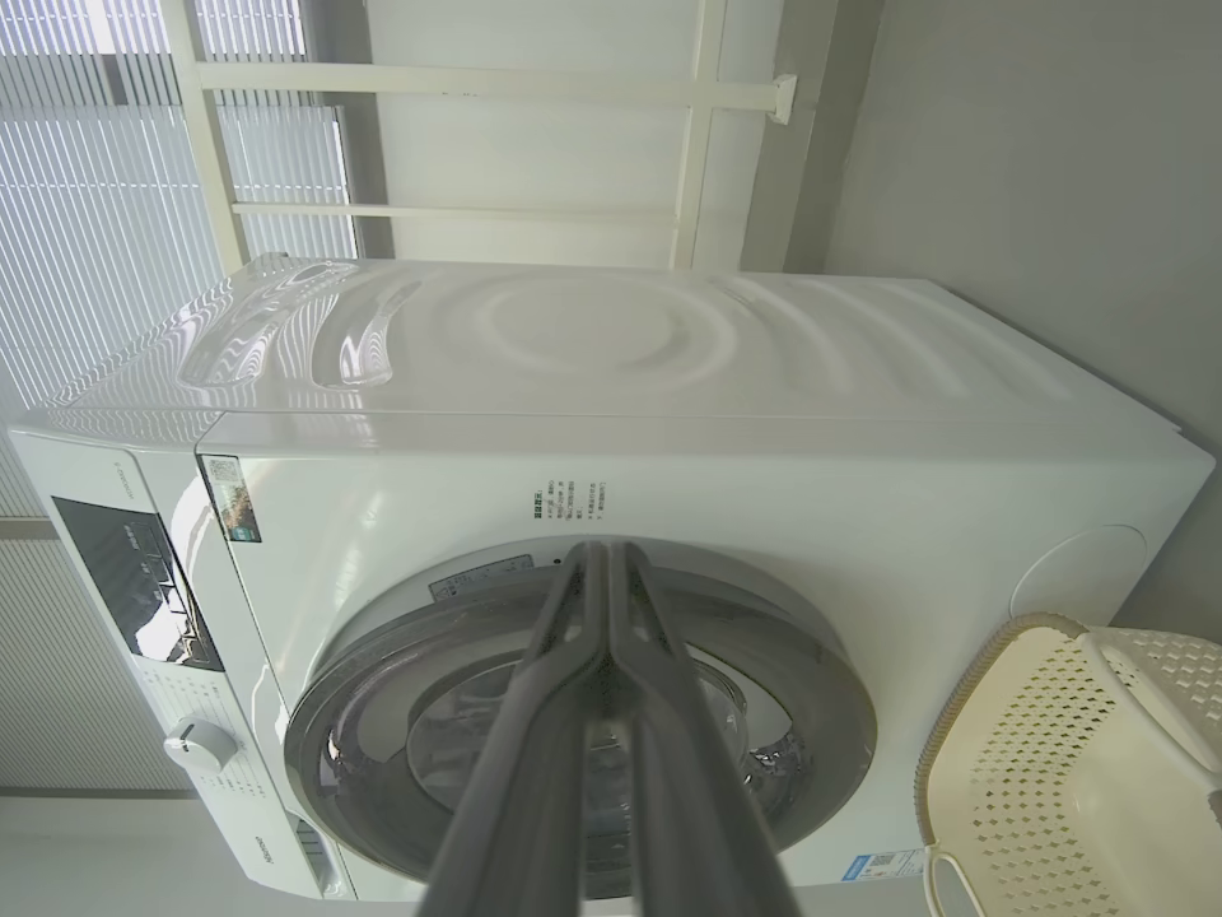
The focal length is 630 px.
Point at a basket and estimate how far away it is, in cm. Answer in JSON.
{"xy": [1142, 791], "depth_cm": 50.3}
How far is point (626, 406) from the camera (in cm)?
44.3
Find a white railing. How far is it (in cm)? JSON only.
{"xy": [700, 93], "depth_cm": 107.5}
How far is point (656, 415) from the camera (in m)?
0.436
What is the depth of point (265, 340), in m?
0.512
